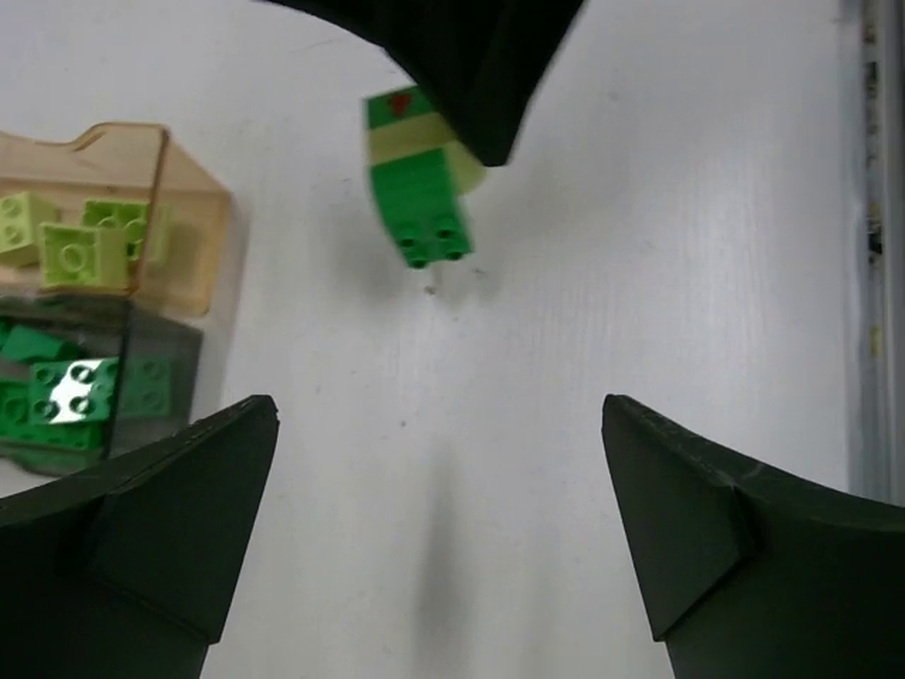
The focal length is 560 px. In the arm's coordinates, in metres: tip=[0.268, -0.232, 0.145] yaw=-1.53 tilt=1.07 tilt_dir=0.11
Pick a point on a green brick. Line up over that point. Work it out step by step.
Green brick: at (23, 211)
Where the gripper would land: (480, 423)
Offset right in the picture: about -0.244 m
Offset up in the picture: about 0.116 m
Picture right, in the arm's axes = (cos(yaw), sin(yaw)) = (cos(-1.53), sin(-1.53)) = (0.041, -0.999)
Picture up, in the arm's axes = (-sin(yaw), cos(yaw)) = (0.999, 0.041)
Move = offset right * picture right + offset up * picture up = -0.244 * (0.041, -0.999) + 0.116 * (0.999, 0.041) = (0.106, 0.249) m
Target = tip + move = (0.268, -0.232) + (0.106, 0.249) = (0.374, 0.017) m
Distance to move = sqrt(0.106^2 + 0.249^2) = 0.271 m
Lined up already (within 0.02 m)? 0.271 >= 0.02, so no
